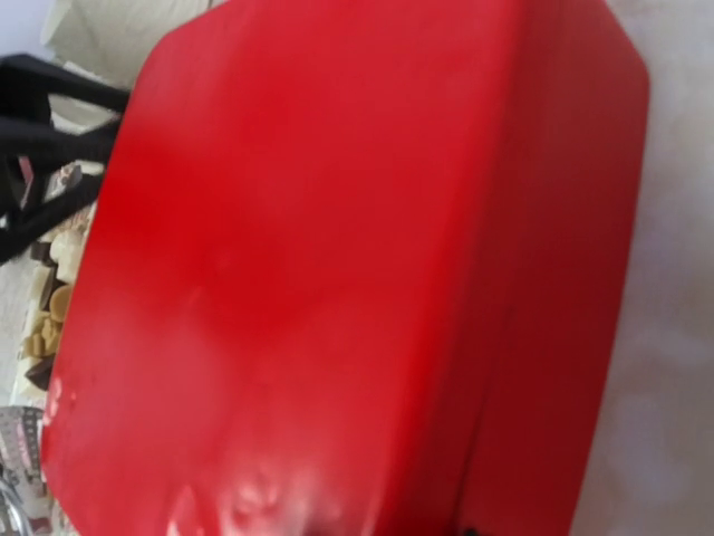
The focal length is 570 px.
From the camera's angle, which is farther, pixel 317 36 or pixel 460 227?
pixel 317 36

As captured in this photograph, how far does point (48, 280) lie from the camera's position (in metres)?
0.39

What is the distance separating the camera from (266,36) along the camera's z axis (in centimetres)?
14.2

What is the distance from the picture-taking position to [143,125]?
0.643 feet

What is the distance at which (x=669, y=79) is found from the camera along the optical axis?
0.13m

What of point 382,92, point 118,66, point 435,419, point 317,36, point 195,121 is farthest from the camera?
point 118,66

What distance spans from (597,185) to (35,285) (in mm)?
415

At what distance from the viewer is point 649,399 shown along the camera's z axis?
0.12 m

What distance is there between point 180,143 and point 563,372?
123mm

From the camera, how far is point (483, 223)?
3.32 inches

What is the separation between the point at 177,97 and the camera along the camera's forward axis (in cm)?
17.6

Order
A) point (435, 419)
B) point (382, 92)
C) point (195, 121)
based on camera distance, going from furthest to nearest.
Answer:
point (195, 121) → point (382, 92) → point (435, 419)

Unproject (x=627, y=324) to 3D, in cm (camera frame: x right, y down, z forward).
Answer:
(6.7, 1.3, 12.9)

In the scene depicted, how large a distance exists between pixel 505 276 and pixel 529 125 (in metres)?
0.03

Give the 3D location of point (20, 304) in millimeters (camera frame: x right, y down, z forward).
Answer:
(-332, 36, 523)

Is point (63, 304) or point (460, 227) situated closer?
point (460, 227)

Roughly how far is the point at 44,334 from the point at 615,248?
1.249 ft

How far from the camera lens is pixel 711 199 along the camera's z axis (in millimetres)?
121

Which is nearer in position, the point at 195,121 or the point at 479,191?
the point at 479,191

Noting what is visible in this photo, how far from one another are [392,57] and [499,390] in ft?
0.21

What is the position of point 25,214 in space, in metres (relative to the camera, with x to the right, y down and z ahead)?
(-0.145, -0.024, 0.231)

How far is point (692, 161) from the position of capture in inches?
4.95

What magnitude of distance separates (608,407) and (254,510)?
0.09m
